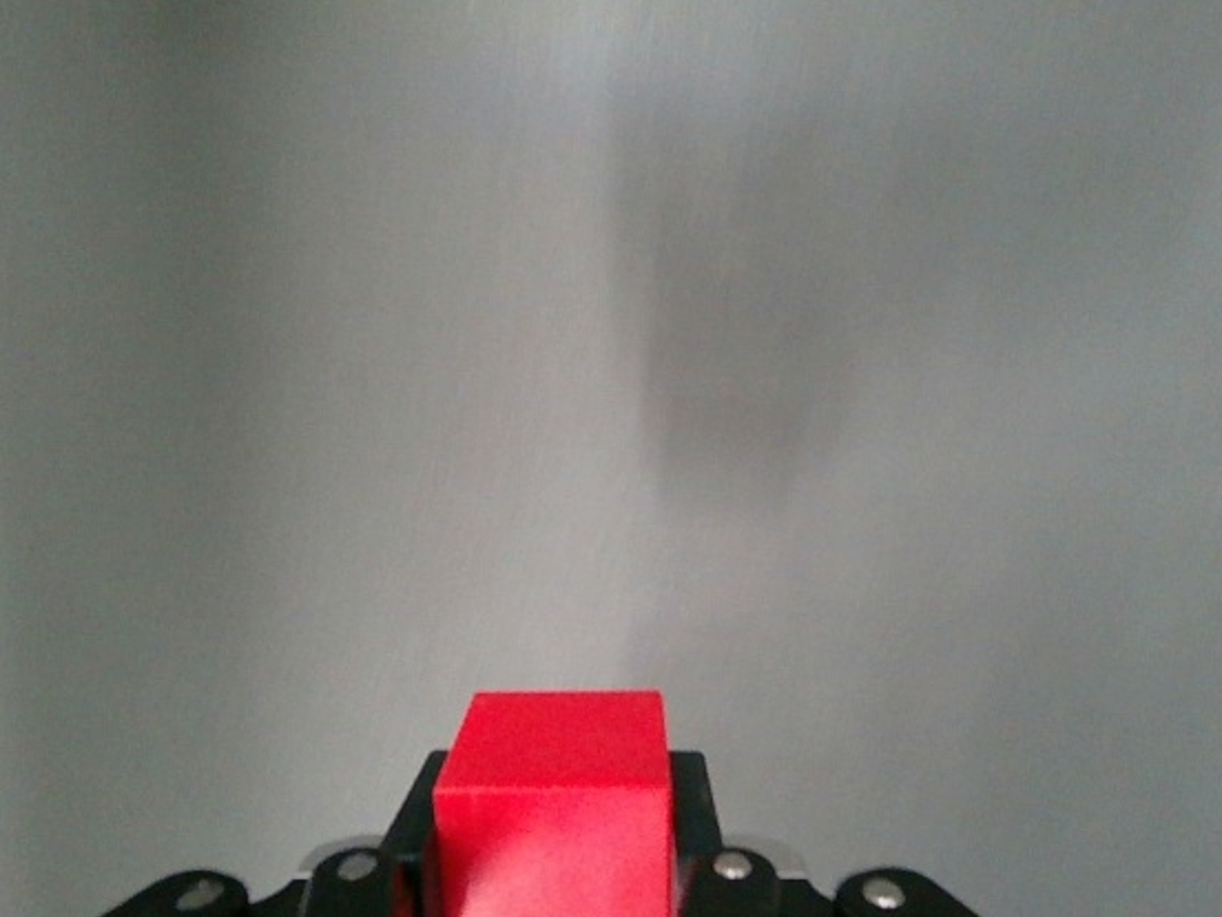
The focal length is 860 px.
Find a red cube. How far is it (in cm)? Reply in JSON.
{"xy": [556, 778], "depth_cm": 12.8}
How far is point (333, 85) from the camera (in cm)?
22.8
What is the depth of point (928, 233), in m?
0.218
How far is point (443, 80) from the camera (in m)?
0.224
